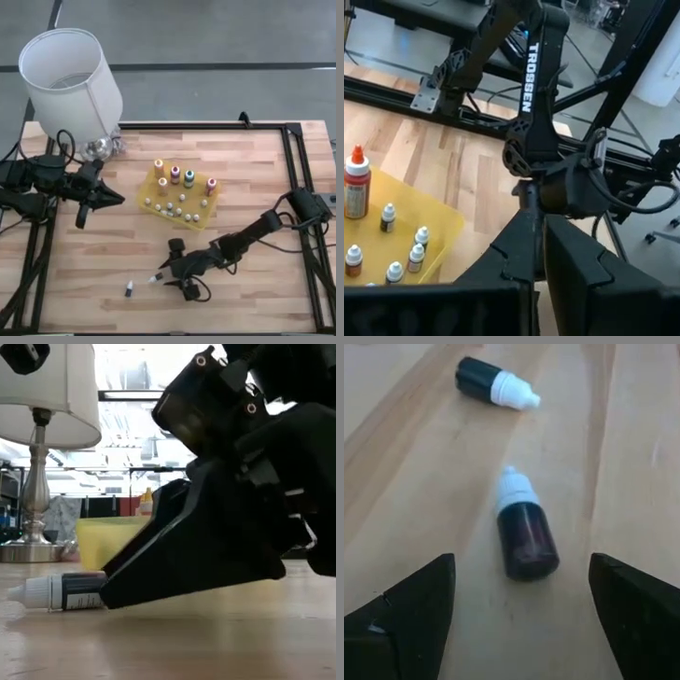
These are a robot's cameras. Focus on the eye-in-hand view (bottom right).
Fingers up or down in cam image for the white pointed cap at <516, 491> = up
the white pointed cap at <516, 491> approach depth from the gripper tips = 1.9 centimetres
the white pointed cap at <516, 491> sideways correction = left 0.4 centimetres
